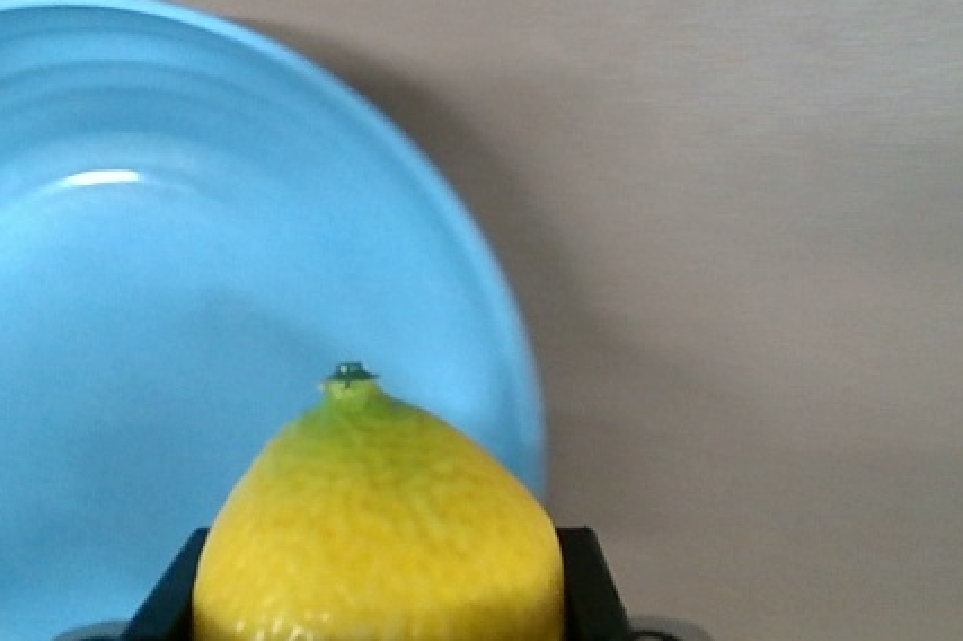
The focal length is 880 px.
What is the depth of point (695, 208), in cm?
20.1
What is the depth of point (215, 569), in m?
0.123
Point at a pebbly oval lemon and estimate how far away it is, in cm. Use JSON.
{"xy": [380, 603], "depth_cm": 11.0}
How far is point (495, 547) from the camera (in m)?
0.120
